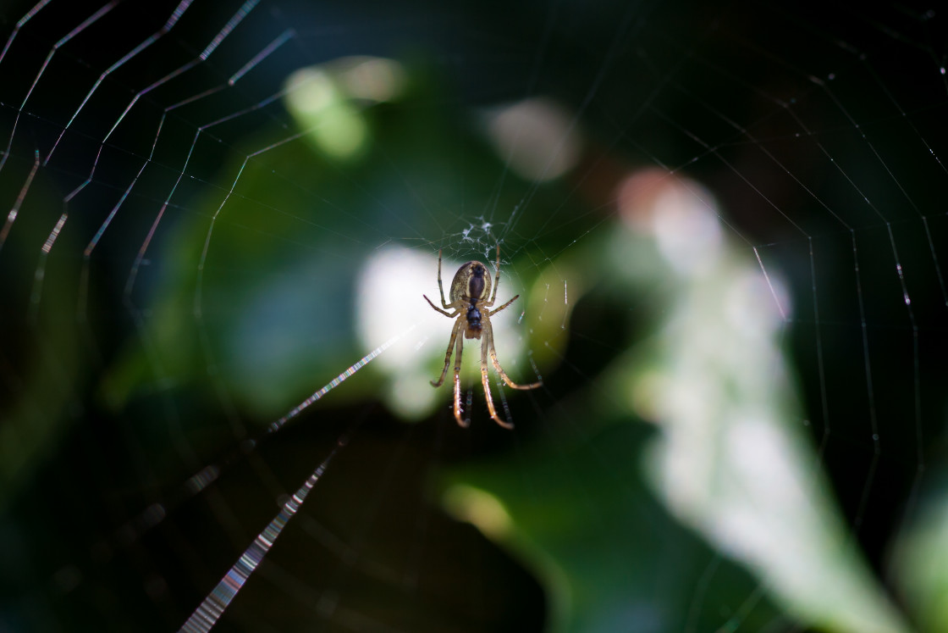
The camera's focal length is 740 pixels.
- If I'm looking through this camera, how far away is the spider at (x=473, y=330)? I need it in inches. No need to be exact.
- Approx. 3 inches.
